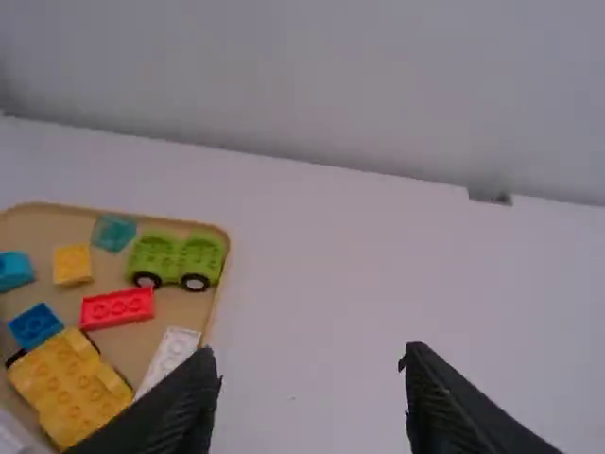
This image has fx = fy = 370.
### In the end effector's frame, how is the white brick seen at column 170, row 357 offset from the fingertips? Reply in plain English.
The TCP reaches the white brick seen at column 170, row 357 after a tool-frame translation of 124 millimeters left, 171 millimeters down and 172 millimeters forward.

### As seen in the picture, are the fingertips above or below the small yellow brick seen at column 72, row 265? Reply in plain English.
The fingertips appear below the small yellow brick seen at column 72, row 265 in the picture.

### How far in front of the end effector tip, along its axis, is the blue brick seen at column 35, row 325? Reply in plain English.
The forward offset of the blue brick seen at column 35, row 325 from the gripper's fingertips along the gripper's axis is 181 millimeters.

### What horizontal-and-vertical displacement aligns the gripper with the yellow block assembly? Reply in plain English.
The sideways and vertical offset from the gripper's axis to the yellow block assembly is 193 millimeters left and 165 millimeters down.

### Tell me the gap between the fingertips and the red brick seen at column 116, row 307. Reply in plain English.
The red brick seen at column 116, row 307 lies roughly 323 millimeters from the fingertips.

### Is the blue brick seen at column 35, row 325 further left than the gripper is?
yes

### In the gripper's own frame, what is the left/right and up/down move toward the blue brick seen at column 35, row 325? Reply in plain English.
The sideways and vertical offset from the gripper's axis to the blue brick seen at column 35, row 325 is 242 millimeters left and 143 millimeters down.

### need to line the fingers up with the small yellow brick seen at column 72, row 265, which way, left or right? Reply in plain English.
In the photo, the small yellow brick seen at column 72, row 265 is found to the left of the gripper.

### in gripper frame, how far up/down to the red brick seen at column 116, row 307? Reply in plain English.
The gripper's vertical error to the red brick seen at column 116, row 307, expressed in its own frame, is 150 millimeters down.

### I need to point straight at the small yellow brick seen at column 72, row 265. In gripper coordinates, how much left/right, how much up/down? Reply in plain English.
To center the small yellow brick seen at column 72, row 265 on the tool axis, the gripper moves 239 millimeters left and 120 millimeters down.

